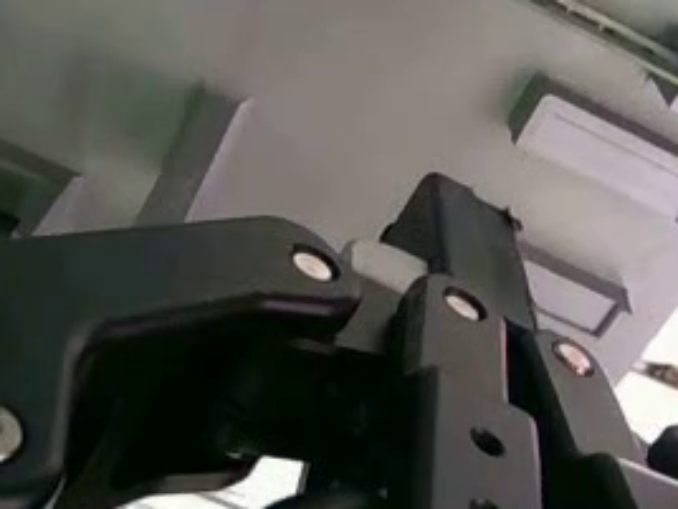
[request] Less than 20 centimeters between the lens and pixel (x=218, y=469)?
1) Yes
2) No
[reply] 1) Yes
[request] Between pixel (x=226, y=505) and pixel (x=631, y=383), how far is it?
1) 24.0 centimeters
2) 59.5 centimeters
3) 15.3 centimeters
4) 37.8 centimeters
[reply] 3) 15.3 centimeters
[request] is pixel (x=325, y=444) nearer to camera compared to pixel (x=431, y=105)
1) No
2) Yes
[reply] 2) Yes
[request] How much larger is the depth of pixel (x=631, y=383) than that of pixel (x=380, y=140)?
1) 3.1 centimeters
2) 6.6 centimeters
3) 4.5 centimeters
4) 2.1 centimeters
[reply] 3) 4.5 centimeters
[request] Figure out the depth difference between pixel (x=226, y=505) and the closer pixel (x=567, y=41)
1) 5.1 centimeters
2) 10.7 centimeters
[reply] 2) 10.7 centimeters
